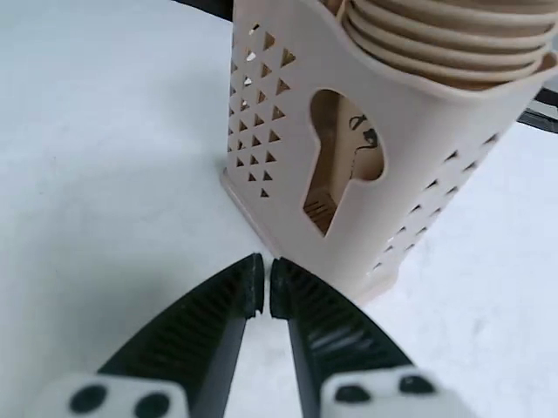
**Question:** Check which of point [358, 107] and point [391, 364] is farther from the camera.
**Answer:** Point [358, 107].

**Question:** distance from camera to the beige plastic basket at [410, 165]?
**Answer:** Approx. 15 centimeters.

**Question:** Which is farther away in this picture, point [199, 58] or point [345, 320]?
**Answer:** Point [199, 58].

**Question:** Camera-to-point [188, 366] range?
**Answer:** Approx. 8 centimeters.

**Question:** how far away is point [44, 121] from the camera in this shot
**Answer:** Approx. 32 centimeters.

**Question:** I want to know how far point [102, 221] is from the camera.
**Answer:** Approx. 26 centimeters.

